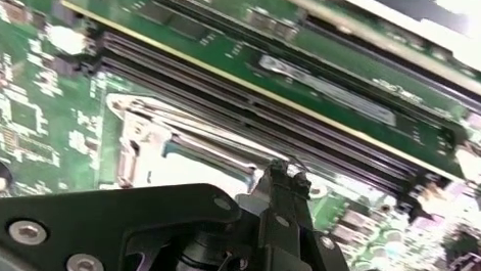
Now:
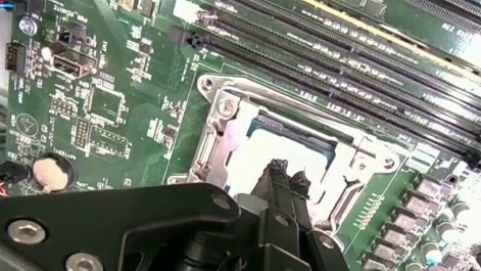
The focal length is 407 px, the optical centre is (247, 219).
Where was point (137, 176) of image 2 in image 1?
[71, 182]
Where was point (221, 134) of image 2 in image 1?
[137, 153]
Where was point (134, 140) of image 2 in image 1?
[59, 150]
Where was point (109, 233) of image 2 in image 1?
on the gripper
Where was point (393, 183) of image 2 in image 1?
[322, 207]
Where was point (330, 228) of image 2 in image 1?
hidden
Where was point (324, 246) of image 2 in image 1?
on the gripper
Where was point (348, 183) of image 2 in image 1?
hidden
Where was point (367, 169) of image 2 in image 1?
hidden
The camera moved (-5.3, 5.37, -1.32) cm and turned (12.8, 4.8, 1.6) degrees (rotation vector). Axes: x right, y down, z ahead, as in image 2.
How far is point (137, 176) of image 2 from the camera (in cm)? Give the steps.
Match in image 1: (71, 182)
Lens distortion: small
Corrected for the turn = (71, 182) rotated by (-12.8, -4.8, -1.6) degrees = (28, 279)
Disparity in x = 28 - 137 = -109 px
Pixels from centre = 28 - 247 = -219 px
Depth = (focal length * move right - pixels from centre * move ahead) / disparity = (407 * (-5.3) - (-219) * (-1.32)) / (-109) = (-2157.1 - 289.08) / (-109) = -2446.18 / (-109) = 22.4 cm
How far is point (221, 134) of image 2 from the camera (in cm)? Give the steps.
Match in image 1: (137, 153)
Lens distortion: small
Corrected for the turn = (137, 153) rotated by (-12.8, -4.8, -1.6) degrees = (100, 248)
Disparity in x = 100 - 221 = -121 px
Pixels from centre = 100 - 247 = -147 px
Depth = (focal length * move right - pixels from centre * move ahead) / disparity = (407 * (-5.3) - (-147) * (-1.32)) / (-121) = (-2157.1 - 194.04) / (-121) = -2351.14 / (-121) = 19.4 cm
